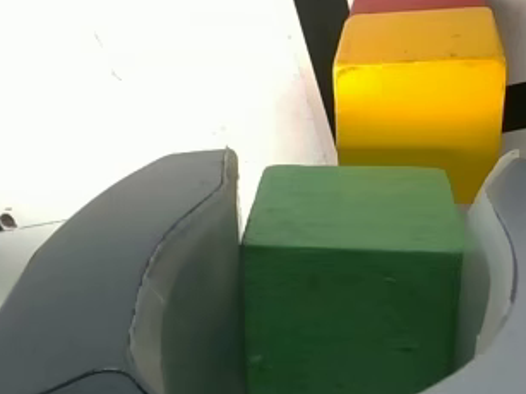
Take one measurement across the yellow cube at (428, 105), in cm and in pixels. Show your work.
True size ≈ 3.7 cm
Edge pixels: (336, 105), (502, 105)
Size in the image = 502 - 336 = 166 px
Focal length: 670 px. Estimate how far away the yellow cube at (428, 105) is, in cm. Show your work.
Distance from the camera = focal length · true size / size in the image = 670 · 3.7 / 166 = 14.9 cm
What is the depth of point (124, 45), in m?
0.26
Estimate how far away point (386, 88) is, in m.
0.15
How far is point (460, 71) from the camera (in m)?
0.15
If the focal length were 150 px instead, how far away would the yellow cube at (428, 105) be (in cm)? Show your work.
Distance from the camera = focal length · true size / size in the image = 150 · 3.7 / 166 = 3.3 cm
